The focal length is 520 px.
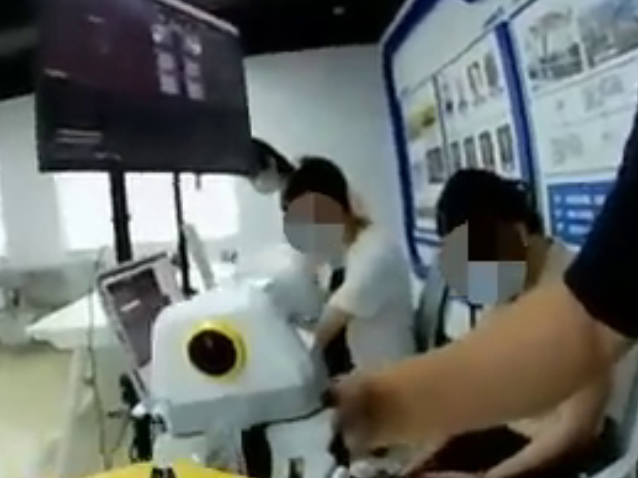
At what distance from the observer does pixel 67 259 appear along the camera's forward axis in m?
4.339

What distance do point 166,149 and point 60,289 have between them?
402.6 centimetres

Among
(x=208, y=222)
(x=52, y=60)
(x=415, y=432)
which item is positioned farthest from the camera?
(x=208, y=222)

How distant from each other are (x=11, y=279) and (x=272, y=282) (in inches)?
190.32

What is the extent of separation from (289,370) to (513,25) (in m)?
2.441

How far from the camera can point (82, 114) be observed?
26.70 inches

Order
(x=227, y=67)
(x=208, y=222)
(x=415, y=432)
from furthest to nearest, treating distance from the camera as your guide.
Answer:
(x=208, y=222) > (x=227, y=67) > (x=415, y=432)

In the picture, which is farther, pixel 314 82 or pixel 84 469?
pixel 314 82

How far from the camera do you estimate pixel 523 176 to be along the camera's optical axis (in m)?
2.431

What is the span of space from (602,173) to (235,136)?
1444 mm

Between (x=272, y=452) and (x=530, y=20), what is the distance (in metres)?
2.314

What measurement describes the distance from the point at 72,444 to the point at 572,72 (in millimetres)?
2933

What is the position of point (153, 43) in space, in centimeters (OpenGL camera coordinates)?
(-27.5, 34.5, -83.5)

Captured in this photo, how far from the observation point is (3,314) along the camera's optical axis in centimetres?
416.2

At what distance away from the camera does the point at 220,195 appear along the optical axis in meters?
4.484

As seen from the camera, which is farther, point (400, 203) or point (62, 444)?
point (400, 203)

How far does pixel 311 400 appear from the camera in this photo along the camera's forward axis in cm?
22.7

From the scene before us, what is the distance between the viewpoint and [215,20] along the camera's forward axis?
3.412 feet

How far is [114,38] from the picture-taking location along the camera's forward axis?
0.743m

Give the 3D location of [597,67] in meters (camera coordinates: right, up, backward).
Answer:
(1.069, 0.584, -1.654)

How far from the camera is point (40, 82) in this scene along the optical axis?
0.604 m

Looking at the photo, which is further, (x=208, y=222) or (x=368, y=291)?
(x=208, y=222)

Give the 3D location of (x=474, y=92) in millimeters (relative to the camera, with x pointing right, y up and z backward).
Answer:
(933, 809, -2851)
